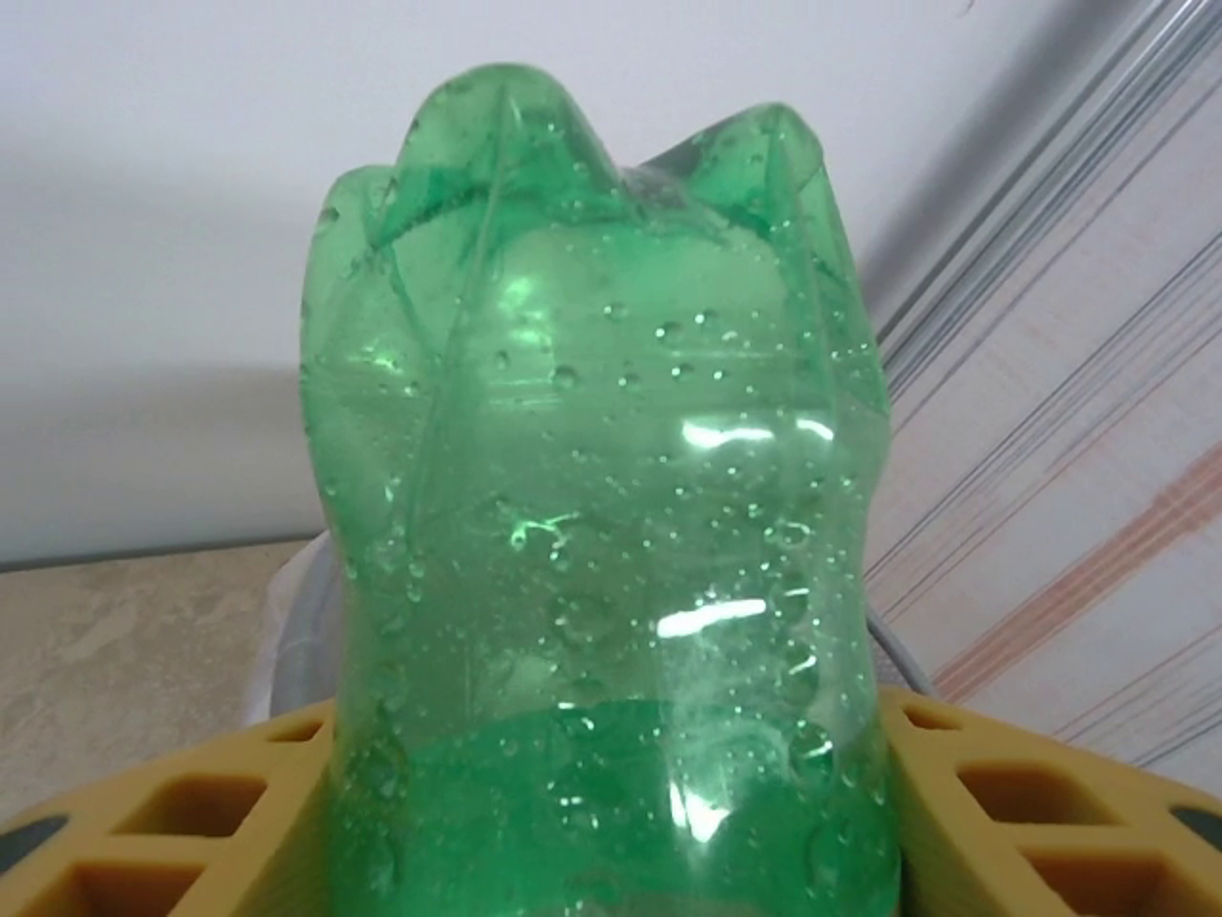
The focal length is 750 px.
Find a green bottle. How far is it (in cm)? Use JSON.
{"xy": [592, 535], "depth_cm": 6.5}
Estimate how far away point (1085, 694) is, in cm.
57.6
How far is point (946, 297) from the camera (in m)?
0.644
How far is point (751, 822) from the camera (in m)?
0.062
